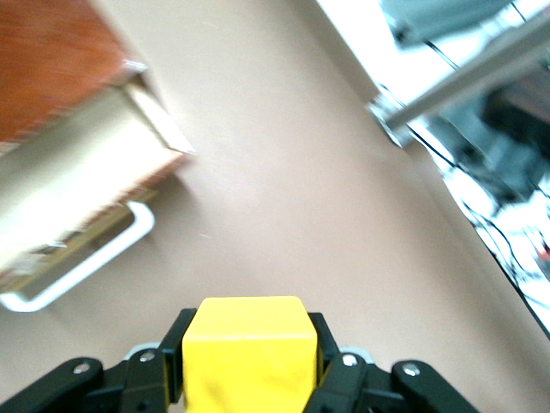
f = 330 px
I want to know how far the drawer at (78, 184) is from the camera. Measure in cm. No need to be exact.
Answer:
39 cm.
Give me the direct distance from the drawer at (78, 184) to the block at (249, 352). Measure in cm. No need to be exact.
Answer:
36 cm.
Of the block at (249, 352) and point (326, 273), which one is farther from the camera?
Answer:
Point (326, 273).
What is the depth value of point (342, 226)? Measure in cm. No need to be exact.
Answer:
58 cm.
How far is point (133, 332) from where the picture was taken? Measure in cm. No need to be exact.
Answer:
51 cm.
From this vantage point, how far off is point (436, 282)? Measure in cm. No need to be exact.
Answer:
61 cm.
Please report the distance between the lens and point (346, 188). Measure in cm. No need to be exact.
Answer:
59 cm.
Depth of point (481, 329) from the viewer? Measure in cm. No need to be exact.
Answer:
62 cm.
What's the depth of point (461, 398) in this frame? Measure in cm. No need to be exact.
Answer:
9 cm.
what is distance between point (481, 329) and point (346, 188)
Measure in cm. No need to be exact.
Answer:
37 cm.
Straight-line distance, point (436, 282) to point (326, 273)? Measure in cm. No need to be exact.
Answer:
21 cm.
